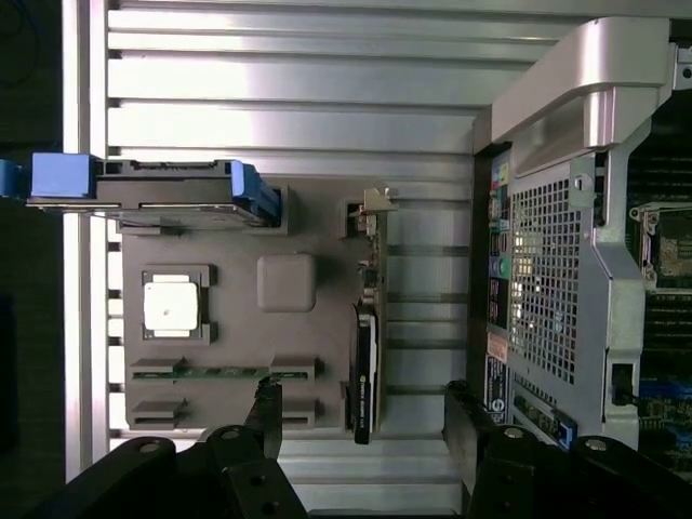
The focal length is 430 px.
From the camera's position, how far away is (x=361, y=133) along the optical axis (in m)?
0.356

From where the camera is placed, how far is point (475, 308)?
0.347 m

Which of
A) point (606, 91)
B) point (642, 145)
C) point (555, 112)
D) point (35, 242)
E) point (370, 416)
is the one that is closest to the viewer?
point (606, 91)

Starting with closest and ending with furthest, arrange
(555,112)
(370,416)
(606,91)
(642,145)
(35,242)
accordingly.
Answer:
(606,91)
(555,112)
(370,416)
(642,145)
(35,242)

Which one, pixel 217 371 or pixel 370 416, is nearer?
pixel 370 416

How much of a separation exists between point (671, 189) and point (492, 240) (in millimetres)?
155

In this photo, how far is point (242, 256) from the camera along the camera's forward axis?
350 millimetres

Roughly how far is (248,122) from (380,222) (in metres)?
0.155

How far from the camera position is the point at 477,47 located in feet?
1.166

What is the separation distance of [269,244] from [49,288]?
118.9 cm

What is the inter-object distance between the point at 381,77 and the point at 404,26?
47 mm

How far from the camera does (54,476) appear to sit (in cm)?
124.3

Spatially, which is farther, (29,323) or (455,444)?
(29,323)

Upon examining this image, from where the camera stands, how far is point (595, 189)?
211mm

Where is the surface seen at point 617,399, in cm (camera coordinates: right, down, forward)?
(12.7, 6.3, 19.6)

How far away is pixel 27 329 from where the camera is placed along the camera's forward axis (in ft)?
4.033

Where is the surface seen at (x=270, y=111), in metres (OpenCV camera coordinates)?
(-0.062, -0.127, 0.355)

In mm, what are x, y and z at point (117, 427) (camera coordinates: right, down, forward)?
(-195, 140, 361)

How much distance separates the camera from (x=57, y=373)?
1.232 m

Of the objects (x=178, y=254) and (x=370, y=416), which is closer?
(x=370, y=416)

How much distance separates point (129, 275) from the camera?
13.70 inches

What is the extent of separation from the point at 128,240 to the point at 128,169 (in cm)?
16.6

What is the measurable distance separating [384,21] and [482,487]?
0.368 metres
